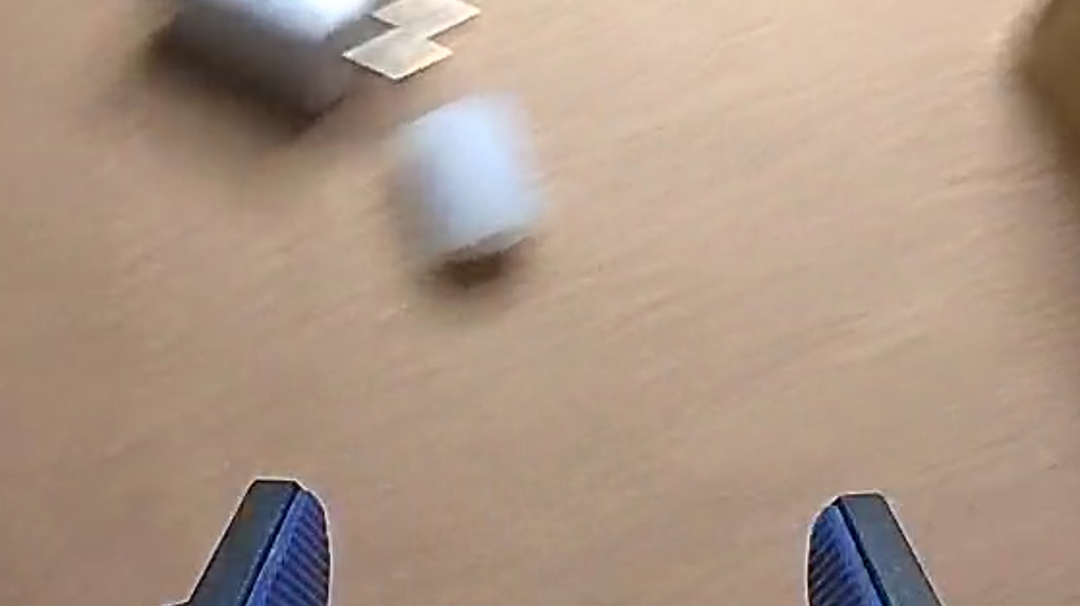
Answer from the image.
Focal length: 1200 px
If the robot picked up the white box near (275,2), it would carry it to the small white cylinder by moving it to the right in the frame.
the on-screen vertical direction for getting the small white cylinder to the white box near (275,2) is up
